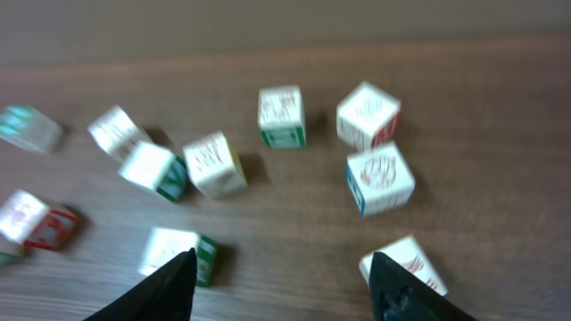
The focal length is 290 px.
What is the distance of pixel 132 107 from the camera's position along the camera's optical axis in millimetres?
278

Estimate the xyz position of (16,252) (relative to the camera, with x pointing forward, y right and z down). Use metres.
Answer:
(0.221, -0.205, 0.072)

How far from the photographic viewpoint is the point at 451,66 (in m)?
0.235

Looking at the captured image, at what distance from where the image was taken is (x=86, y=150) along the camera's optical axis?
0.263 m

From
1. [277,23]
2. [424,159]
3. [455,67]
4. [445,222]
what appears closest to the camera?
[445,222]

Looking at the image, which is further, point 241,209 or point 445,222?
point 241,209

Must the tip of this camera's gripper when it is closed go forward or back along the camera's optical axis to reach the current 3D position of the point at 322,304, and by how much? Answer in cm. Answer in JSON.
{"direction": "forward", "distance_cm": 7.6}

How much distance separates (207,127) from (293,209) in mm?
107

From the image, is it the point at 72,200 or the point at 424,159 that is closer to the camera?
the point at 424,159

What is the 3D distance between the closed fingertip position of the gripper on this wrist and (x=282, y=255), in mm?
97

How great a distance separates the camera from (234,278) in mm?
186

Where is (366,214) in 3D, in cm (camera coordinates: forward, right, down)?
(18.5, 5.4, 3.5)

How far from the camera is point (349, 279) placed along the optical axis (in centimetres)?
17.4

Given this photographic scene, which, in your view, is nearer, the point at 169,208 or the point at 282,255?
the point at 282,255

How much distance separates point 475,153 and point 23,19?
16.60 inches

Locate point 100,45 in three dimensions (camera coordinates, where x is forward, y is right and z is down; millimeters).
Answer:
(306, -195, -122)

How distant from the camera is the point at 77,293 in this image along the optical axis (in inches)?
7.89

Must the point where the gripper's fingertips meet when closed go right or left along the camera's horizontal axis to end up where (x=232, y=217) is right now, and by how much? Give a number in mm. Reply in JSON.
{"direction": "left", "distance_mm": 36}

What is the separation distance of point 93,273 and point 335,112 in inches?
8.49

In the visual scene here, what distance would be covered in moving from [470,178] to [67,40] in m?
0.396

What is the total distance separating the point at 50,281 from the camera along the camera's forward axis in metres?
0.209

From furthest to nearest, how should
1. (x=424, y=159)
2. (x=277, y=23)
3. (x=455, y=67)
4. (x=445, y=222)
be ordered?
1. (x=277, y=23)
2. (x=455, y=67)
3. (x=424, y=159)
4. (x=445, y=222)

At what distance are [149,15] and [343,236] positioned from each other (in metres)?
0.257

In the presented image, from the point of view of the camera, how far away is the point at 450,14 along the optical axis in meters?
0.233

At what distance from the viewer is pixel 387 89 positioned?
23.5cm

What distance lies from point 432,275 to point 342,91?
15.3 centimetres

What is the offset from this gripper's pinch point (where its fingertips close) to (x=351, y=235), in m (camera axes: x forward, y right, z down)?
(0.091, 0.045, 0.014)
